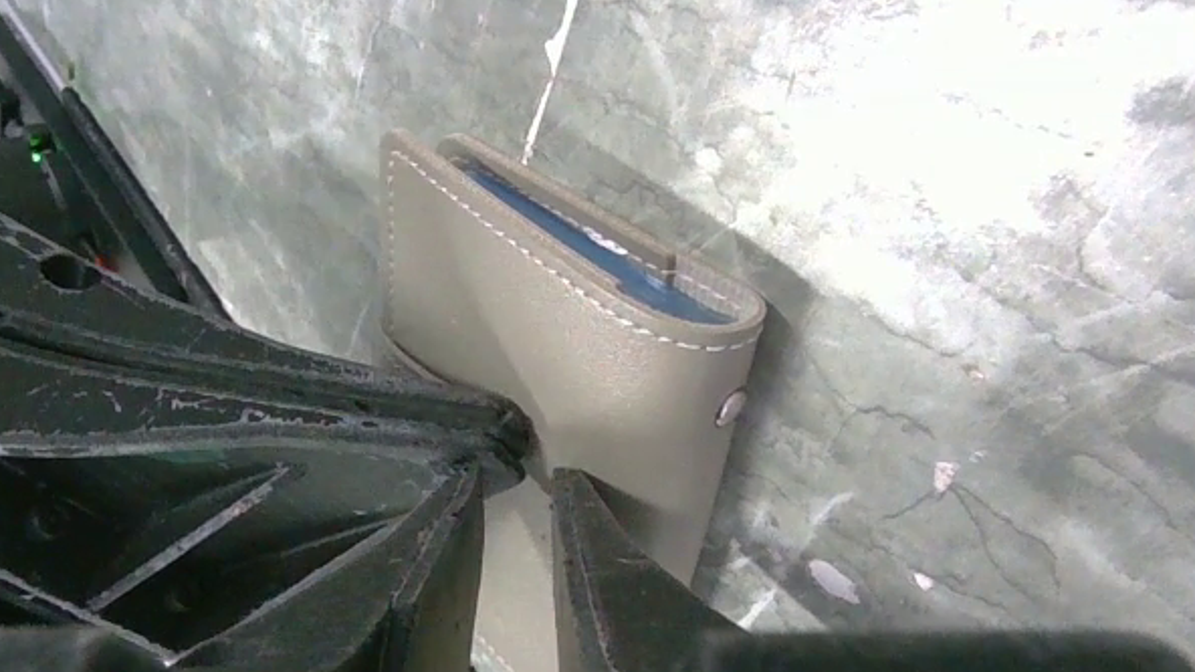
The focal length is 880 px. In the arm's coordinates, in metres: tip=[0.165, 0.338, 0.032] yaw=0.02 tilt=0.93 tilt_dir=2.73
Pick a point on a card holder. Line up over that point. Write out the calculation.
Card holder: at (552, 309)
Where the gripper would land: (518, 482)
Error right in the image ≈ 0.003 m
Error up in the image ≈ 0.032 m
Image right, in the arm's axes = (cos(yaw), sin(yaw)) = (cos(0.02), sin(0.02)) = (1.000, 0.020)
Image up, in the arm's axes = (-sin(yaw), cos(yaw)) = (-0.020, 1.000)
Move = error right × image right + error up × image up = 0.003 × (1.000, 0.020) + 0.032 × (-0.020, 1.000) = (0.002, 0.032) m
Target = tip + move = (0.165, 0.338) + (0.002, 0.032) = (0.167, 0.370) m
Distance to move = √(0.002² + 0.032²) = 0.032 m
Lined up before moving (within 0.02 m)? 0.032 ≥ 0.02, so no
